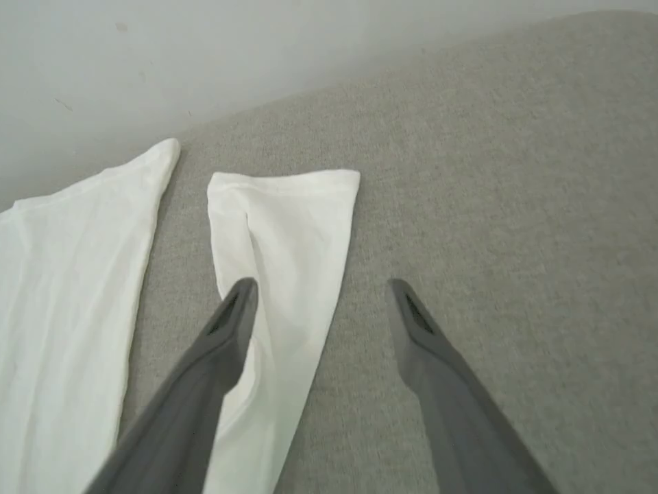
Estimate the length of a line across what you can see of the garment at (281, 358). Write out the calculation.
Real size ≈ 16.4 cm
Edges: (280, 470), (283, 177)
Apparent size = √((283 - 280)² + (470 - 177)²) = 293 px
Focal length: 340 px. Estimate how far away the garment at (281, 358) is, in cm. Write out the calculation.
Distance from the camera = focal length × real size / apparent size = 340 × 16.4 / 293 = 19.0 cm
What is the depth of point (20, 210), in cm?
30.1
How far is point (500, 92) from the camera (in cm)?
22.3
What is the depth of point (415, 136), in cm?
22.1
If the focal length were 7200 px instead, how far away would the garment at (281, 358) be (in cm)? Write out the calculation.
Distance from the camera = focal length × real size / apparent size = 7200 × 16.4 / 293 = 403.0 cm
